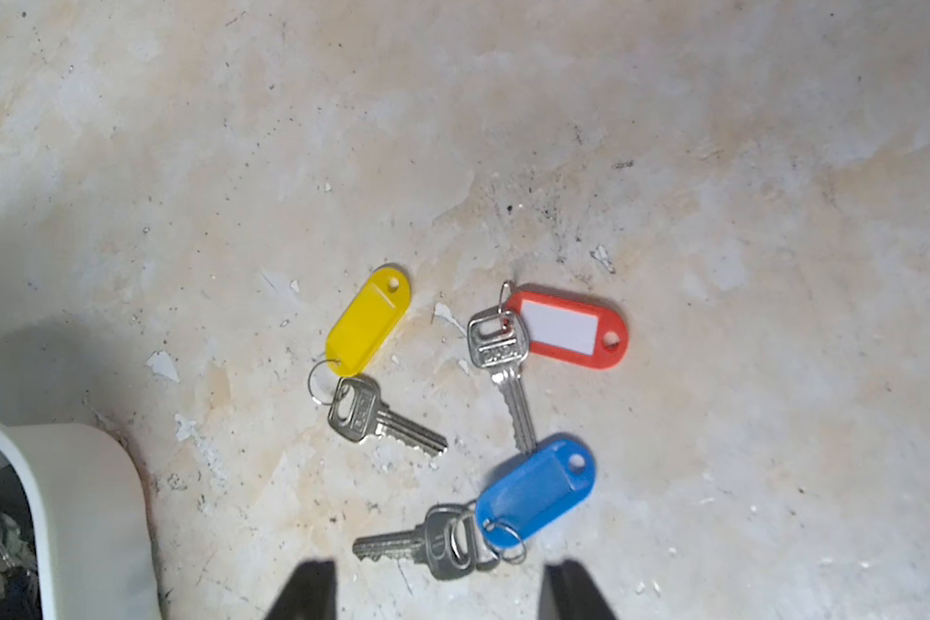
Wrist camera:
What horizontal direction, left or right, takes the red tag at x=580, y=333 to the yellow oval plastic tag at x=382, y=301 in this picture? left
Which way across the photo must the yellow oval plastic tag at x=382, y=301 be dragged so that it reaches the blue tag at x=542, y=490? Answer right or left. right
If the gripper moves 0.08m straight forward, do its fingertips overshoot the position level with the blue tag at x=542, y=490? no
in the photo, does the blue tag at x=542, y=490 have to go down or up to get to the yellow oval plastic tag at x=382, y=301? up
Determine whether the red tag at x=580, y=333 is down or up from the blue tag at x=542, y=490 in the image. up
